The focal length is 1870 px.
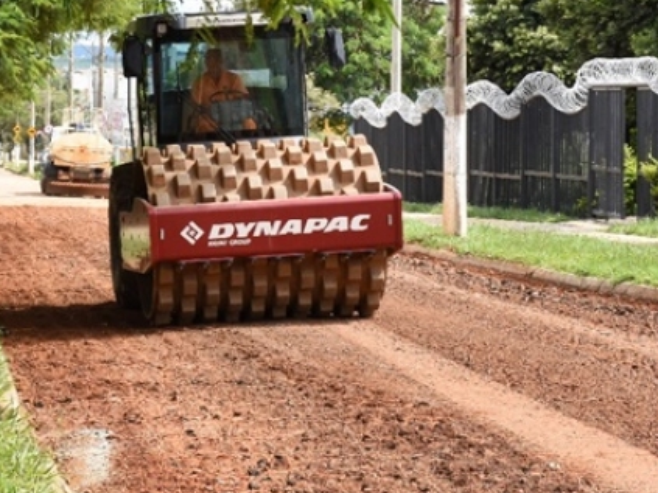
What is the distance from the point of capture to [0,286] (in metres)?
21.8

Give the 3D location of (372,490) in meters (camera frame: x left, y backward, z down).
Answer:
(-0.21, -9.06, 1.18)

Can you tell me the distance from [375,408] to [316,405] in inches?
17.6

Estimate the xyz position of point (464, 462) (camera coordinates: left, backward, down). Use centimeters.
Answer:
(-70, -969, 111)

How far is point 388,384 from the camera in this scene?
500 inches

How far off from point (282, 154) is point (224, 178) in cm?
66

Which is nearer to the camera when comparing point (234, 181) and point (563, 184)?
point (234, 181)

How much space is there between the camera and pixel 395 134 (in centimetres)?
4696

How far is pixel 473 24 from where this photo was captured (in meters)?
52.5

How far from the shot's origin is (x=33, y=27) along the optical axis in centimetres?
2966

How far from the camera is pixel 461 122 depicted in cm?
2827

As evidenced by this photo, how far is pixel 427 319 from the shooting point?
56.5 feet

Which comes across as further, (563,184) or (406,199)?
(406,199)

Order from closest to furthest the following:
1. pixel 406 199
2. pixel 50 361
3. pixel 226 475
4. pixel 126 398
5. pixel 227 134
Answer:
pixel 226 475 < pixel 126 398 < pixel 50 361 < pixel 227 134 < pixel 406 199

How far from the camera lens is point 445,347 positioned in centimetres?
1501

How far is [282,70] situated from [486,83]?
23.2m

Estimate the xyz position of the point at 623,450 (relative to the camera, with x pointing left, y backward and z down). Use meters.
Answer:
(-1.57, -10.08, 1.09)

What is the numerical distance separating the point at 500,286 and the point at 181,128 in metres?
5.25

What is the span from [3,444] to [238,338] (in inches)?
248

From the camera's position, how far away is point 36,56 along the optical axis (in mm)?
32929

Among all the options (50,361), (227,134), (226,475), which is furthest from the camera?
(227,134)

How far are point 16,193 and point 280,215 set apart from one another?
46427 millimetres

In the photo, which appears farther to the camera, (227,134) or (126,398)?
(227,134)
